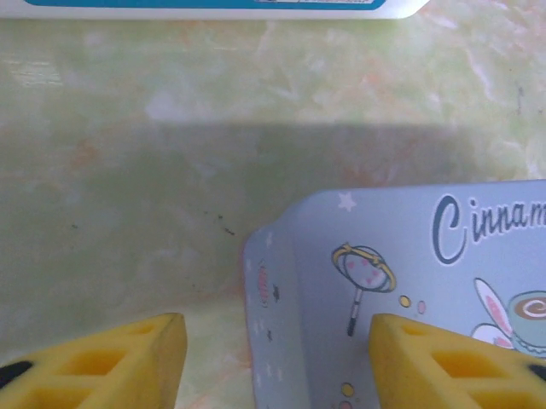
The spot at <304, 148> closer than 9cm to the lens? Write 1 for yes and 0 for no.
0
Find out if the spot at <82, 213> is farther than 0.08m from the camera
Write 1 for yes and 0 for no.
1
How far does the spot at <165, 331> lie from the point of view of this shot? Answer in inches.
3.1in
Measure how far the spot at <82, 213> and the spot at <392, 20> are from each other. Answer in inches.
9.0in
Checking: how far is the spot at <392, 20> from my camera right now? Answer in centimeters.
23.1cm
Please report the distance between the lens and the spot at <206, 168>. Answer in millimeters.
167mm
